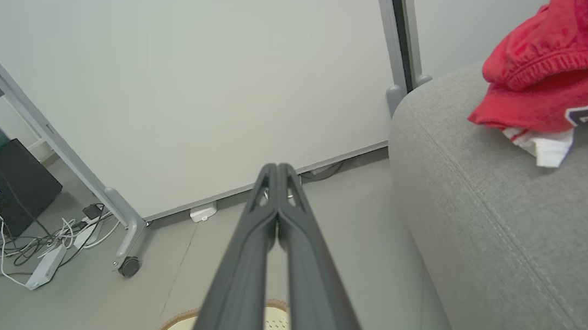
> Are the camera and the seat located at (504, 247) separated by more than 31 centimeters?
Nope
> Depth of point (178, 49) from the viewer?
Around 64.8 centimeters.
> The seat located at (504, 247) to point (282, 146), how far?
Roughly 64.9 centimeters in a straight line.
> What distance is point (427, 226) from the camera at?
Around 36.0 centimeters.
